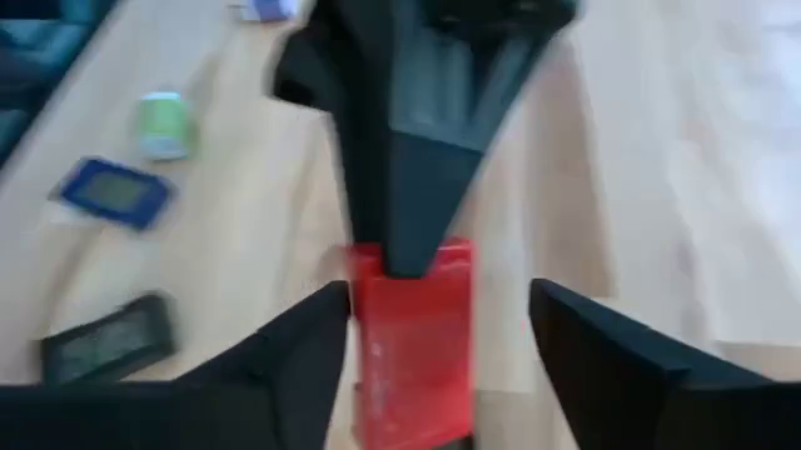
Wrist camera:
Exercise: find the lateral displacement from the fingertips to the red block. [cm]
0.9cm left.
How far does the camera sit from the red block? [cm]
Approx. 10.6cm.
